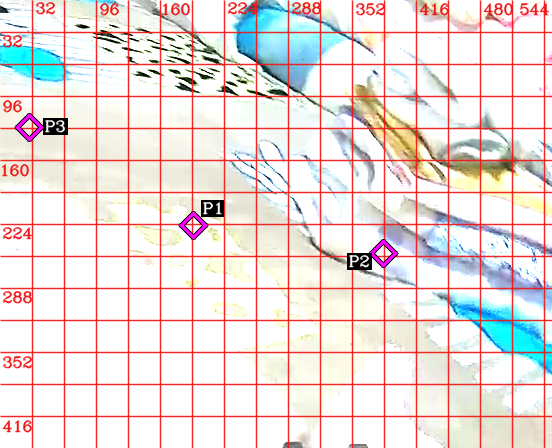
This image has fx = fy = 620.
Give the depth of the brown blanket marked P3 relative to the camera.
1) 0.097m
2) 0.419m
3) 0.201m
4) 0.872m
2)
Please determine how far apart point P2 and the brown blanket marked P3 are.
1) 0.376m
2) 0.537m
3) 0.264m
3)
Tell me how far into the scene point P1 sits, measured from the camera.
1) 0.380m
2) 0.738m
1)
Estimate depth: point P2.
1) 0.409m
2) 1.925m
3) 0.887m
1)
